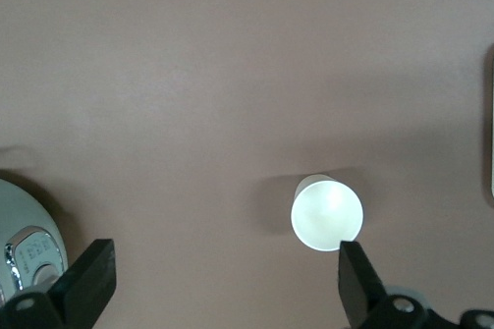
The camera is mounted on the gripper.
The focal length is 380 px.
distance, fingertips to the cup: 301 mm
